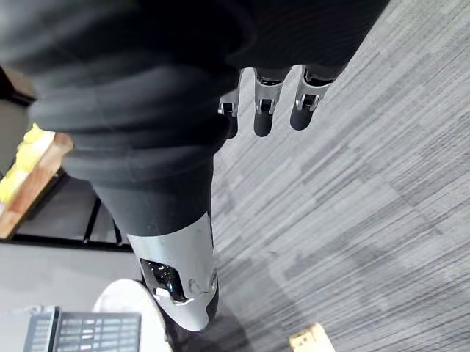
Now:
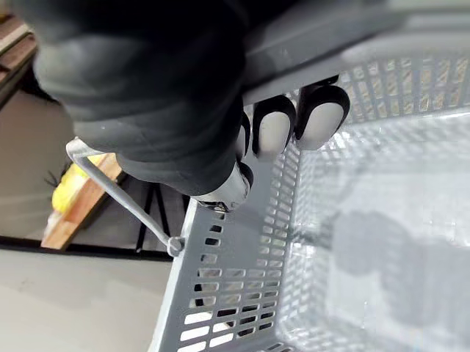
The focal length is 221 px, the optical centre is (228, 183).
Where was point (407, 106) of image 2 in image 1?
hidden
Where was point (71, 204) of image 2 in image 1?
[15, 195]
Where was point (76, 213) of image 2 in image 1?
[19, 203]
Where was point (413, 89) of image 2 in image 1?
hidden
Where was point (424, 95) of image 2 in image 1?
hidden
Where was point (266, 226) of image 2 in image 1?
hidden
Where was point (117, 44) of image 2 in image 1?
on the gripper
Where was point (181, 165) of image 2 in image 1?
on the gripper
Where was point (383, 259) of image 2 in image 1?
hidden
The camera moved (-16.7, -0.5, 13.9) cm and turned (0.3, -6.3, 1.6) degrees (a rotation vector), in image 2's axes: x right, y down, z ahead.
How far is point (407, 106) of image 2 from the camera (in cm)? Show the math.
Same point in image 1: hidden, so can't triangulate
Depth by eye ≈ 24.1 cm
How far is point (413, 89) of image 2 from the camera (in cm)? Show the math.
Same point in image 1: hidden, so can't triangulate
Depth by eye ≈ 22.0 cm
